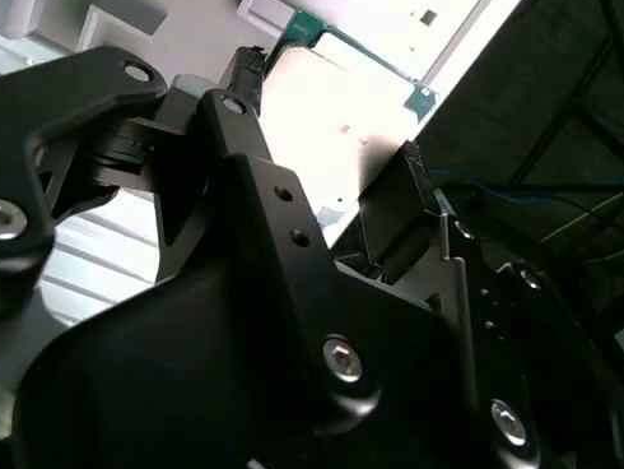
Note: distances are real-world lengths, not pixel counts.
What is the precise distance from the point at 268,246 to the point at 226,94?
0.165 ft

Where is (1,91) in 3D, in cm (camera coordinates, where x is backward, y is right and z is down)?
(-7.9, -5.1, -2.4)

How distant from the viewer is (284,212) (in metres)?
0.087

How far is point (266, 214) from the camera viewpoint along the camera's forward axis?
3.27 inches

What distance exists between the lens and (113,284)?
16.36 inches

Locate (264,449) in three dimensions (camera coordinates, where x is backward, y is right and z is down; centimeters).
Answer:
(-6.2, -0.6, 2.6)

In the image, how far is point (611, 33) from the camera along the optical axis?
97.8 centimetres

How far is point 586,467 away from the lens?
9.6 centimetres

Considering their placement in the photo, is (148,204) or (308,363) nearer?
(308,363)

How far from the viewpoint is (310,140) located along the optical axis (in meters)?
0.145

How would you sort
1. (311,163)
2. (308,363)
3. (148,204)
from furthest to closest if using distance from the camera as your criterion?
(148,204) → (311,163) → (308,363)

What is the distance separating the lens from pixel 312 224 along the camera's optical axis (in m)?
0.089

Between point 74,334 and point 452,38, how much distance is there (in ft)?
0.965

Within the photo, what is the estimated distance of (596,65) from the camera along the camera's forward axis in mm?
1134

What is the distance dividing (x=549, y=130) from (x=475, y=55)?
1047 millimetres

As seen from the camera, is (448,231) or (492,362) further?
(448,231)

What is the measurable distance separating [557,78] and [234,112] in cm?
124.8

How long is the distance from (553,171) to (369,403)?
4.540 ft

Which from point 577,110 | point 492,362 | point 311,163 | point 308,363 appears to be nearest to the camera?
point 308,363

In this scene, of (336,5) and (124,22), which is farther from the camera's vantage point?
(336,5)

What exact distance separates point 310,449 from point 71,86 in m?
0.075

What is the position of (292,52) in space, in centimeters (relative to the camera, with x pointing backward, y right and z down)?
(-13.0, -0.5, -4.7)

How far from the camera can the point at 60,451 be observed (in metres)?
0.052
